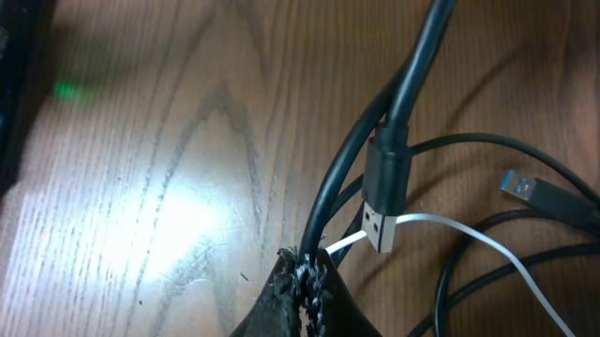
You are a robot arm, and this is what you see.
Need the closer of the spot at pixel x=294, y=84 and the spot at pixel x=434, y=227 to the camera.
=> The spot at pixel x=434, y=227.
Estimate how far the spot at pixel x=242, y=301 lies from the spot at pixel x=434, y=227 in the physical scene.
=> 12.3cm.
Where along the depth axis is the spot at pixel x=407, y=306, counting from the camera?
=> 17.0cm.
Depth order question: does the spot at pixel x=37, y=143 come after the spot at pixel x=242, y=301 going away from the camera?
=> Yes.
Estimate the distance between the camera and the spot at pixel x=218, y=221.
=> 19.7cm.
What depth would a depth sensor at the camera report for the spot at pixel x=420, y=21?
=> 20.7cm.
